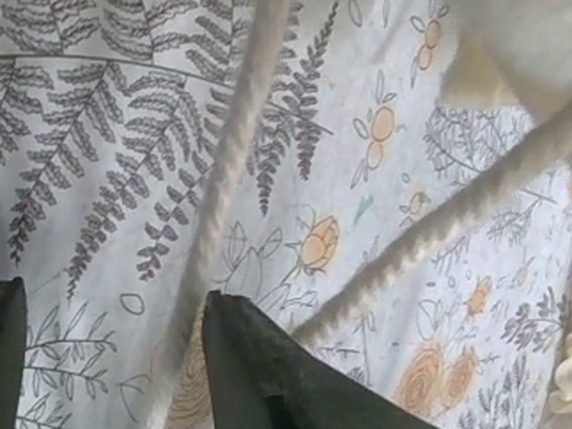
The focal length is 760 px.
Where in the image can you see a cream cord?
[227,190]

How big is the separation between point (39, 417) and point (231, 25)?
0.10m

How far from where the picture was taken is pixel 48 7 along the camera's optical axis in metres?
0.14

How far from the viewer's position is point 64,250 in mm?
157

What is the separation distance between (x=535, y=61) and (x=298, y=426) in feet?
0.14

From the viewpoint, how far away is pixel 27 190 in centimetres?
14.5

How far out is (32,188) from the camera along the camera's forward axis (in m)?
0.15

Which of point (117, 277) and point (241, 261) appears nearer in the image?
point (117, 277)

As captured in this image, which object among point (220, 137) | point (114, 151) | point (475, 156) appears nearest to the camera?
point (114, 151)

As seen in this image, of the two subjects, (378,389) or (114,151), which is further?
(378,389)

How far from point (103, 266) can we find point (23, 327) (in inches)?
1.62

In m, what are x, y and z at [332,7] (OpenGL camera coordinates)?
(0.011, 0.056, -0.214)

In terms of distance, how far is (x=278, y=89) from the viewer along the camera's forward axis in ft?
0.67

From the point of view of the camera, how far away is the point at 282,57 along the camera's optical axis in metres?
0.20

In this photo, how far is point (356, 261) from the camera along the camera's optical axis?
0.852 ft

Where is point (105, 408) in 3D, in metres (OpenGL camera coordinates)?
(-0.044, -0.047, -0.179)

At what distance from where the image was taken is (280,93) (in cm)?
20.4

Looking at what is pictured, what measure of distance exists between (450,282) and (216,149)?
0.17m
